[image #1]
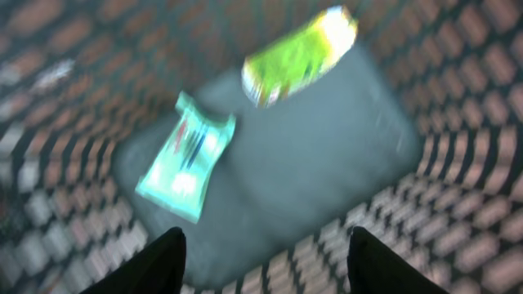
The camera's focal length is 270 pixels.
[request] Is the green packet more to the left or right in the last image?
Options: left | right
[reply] left
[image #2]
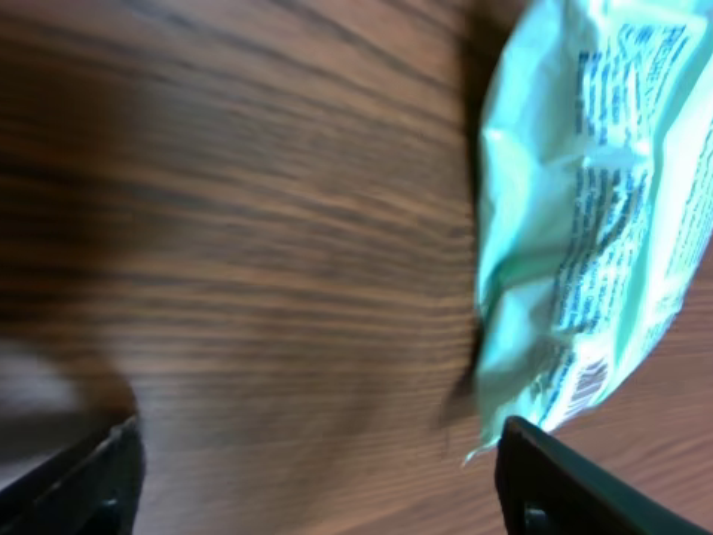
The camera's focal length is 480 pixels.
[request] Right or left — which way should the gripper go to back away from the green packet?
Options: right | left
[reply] left
